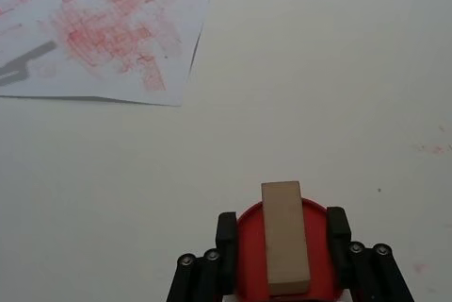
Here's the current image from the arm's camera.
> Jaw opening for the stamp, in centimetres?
1.6 cm
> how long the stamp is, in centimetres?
4.6 cm
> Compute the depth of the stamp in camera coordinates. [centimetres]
15.5 cm
